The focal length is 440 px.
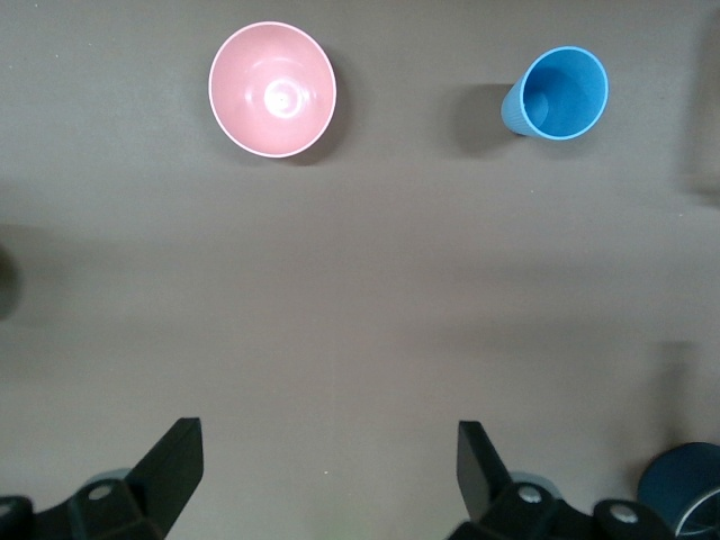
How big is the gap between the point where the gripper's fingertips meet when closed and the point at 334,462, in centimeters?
50.3

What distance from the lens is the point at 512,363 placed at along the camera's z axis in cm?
58.0

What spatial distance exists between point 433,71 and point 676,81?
0.924 ft

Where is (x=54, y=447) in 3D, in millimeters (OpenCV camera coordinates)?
(-442, 252, 618)

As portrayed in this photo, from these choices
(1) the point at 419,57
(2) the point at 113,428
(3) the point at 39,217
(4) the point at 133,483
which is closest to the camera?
(4) the point at 133,483

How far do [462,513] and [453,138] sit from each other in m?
0.530

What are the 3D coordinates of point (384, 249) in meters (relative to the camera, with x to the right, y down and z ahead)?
(0.027, -0.028, 0.547)

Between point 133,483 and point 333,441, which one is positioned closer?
point 133,483

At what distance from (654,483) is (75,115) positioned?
2.870 ft

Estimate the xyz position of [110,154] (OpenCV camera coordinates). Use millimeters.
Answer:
(-307, -143, 525)

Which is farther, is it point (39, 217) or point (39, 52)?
point (39, 217)

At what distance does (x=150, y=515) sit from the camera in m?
0.114

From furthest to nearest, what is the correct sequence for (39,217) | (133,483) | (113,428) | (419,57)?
(113,428) → (39,217) → (419,57) → (133,483)

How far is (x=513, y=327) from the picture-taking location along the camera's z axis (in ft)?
1.867

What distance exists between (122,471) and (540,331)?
611 mm

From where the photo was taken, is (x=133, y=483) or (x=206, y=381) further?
(x=206, y=381)

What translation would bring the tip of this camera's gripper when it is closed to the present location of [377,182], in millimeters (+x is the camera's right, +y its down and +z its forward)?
(28, -168, 365)

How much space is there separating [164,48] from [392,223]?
0.333 m

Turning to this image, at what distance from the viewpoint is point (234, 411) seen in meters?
0.601

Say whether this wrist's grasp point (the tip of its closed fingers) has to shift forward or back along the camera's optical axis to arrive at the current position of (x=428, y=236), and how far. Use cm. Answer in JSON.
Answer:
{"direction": "forward", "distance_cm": 38.0}

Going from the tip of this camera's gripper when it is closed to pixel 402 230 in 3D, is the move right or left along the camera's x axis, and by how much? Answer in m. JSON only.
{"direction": "right", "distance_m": 0.060}

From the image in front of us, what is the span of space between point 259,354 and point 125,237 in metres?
0.226

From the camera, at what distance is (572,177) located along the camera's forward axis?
0.525 metres

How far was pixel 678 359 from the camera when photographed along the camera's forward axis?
0.576 m

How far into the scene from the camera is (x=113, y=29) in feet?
1.620

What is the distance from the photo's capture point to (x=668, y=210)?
1.746ft

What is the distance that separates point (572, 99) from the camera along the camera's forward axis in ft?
1.502
